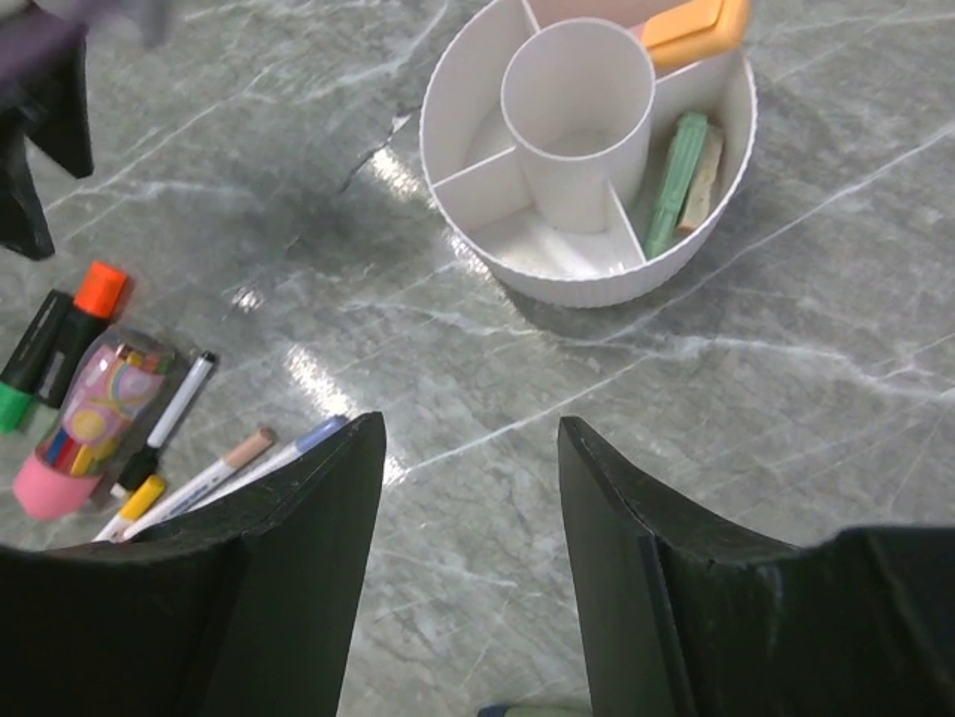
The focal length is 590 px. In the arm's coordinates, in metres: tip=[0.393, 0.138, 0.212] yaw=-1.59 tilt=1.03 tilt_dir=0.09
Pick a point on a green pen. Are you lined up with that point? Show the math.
Green pen: at (675, 181)
Going straight down, the gripper lands at: (549, 436)
Gap right in the picture ≈ 0.071 m
Gap up in the picture ≈ 0.122 m
Picture right, in the arm's axes = (cos(yaw), sin(yaw)) = (cos(-1.59), sin(-1.59)) = (-0.019, -1.000)
Picture up, in the arm's axes = (-sin(yaw), cos(yaw)) = (1.000, -0.019)
Move = gap right * picture right + gap up * picture up = 0.071 * (-0.019, -1.000) + 0.122 * (1.000, -0.019) = (0.121, -0.073) m
New position = tip + move = (0.393, 0.138) + (0.121, -0.073) = (0.514, 0.065) m
Length of the move = sqrt(0.121^2 + (-0.073)^2) = 0.141 m
Lined up (within 0.02 m)? 0.141 >= 0.02, so no
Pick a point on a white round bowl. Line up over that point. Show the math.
White round bowl: at (599, 283)
Going straight down, the gripper lands at: (549, 436)
Gap right in the picture ≈ 0.033 m
Gap up in the picture ≈ 0.066 m
Picture right, in the arm's axes = (cos(yaw), sin(yaw)) = (cos(-1.59), sin(-1.59)) = (-0.019, -1.000)
Picture up, in the arm's axes = (-sin(yaw), cos(yaw)) = (1.000, -0.019)
Move = gap right * picture right + gap up * picture up = 0.033 * (-0.019, -1.000) + 0.066 * (1.000, -0.019) = (0.065, -0.034) m
New position = tip + move = (0.393, 0.138) + (0.065, -0.034) = (0.458, 0.104) m
Length of the move = sqrt(0.065^2 + (-0.034)^2) = 0.073 m
Lined up to begin with (within 0.02 m)? 0.073 >= 0.02, so no
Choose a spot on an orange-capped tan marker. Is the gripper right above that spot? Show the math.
Orange-capped tan marker: at (688, 30)
Going straight down, the gripper lands at: (549, 436)
Gap right in the picture ≈ 0.073 m
Gap up in the picture ≈ 0.166 m
Picture right, in the arm's axes = (cos(yaw), sin(yaw)) = (cos(-1.59), sin(-1.59)) = (-0.019, -1.000)
Picture up, in the arm's axes = (-sin(yaw), cos(yaw)) = (1.000, -0.019)
Move = gap right * picture right + gap up * picture up = 0.073 * (-0.019, -1.000) + 0.166 * (1.000, -0.019) = (0.165, -0.076) m
New position = tip + move = (0.393, 0.138) + (0.165, -0.076) = (0.558, 0.062) m
Length of the move = sqrt(0.165^2 + (-0.076)^2) = 0.182 m
Lined up (within 0.02 m)? 0.182 >= 0.02, so no
